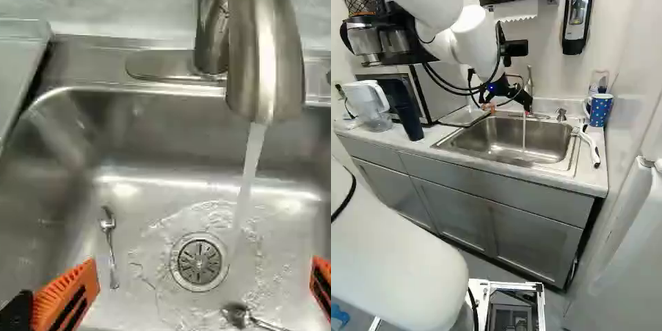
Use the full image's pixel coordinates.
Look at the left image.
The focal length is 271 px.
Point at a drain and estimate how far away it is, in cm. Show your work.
Pixel: (199, 261)
Endpoints: (198, 232), (198, 291)
Size in pixels = 291 - 232 = 59 px
Real size ≈ 11.0 cm
Depth = focal length · real size / size in pixels = 271 · 11.0 / 59 = 50.5 cm
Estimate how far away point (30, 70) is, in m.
0.387
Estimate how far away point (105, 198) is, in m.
0.546
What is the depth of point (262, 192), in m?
0.539
